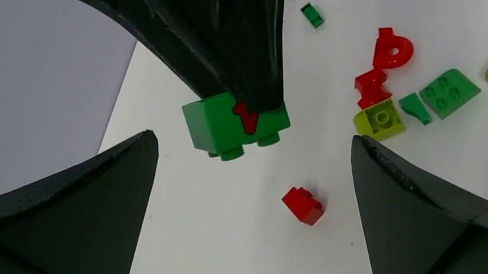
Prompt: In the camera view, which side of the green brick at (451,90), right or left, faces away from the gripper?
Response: right

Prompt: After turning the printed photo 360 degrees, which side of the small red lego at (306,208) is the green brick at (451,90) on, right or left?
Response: right

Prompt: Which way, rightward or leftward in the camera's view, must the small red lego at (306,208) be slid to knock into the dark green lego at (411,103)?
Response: rightward

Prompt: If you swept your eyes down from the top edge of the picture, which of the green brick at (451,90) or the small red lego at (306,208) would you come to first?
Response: the green brick

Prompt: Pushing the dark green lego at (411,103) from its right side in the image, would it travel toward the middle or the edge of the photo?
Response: the middle

